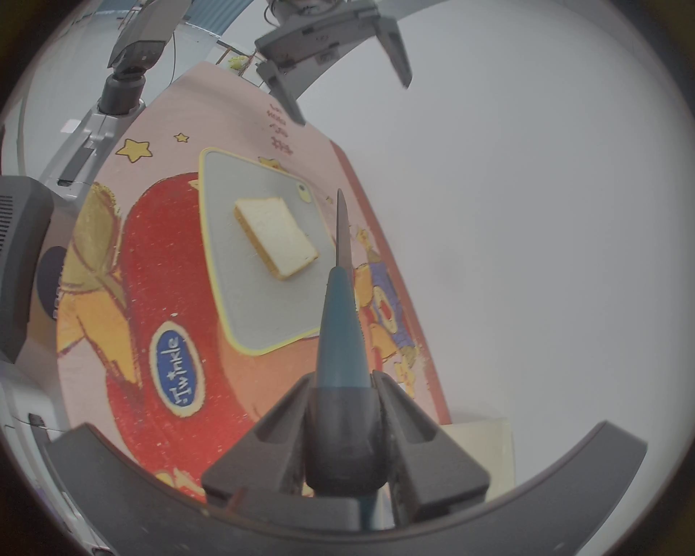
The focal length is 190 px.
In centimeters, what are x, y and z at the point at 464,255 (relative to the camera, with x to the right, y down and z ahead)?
(29.4, -5.6, 42.5)

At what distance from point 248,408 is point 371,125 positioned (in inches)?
34.74

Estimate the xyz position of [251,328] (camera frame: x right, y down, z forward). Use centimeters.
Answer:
(-8.2, 4.3, 14.8)

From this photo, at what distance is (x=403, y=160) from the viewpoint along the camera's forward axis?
536mm

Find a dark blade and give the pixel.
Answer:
[343,243]

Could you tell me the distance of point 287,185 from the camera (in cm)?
27.9

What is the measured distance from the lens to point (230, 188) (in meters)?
0.19

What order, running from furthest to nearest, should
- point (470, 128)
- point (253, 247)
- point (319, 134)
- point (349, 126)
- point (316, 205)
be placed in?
point (349, 126), point (319, 134), point (470, 128), point (316, 205), point (253, 247)

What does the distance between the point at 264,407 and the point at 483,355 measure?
479 millimetres

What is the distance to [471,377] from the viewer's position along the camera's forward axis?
38.6cm

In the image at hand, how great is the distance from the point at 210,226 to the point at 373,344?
261mm

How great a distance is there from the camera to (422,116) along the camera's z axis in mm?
497

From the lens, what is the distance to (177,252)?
12.2 centimetres

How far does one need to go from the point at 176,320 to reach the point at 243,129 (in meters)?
0.33

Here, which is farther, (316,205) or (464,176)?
(464,176)

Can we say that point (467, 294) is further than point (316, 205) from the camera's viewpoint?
Yes

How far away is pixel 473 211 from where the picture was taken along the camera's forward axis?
0.41 meters

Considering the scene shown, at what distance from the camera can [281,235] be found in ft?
0.69
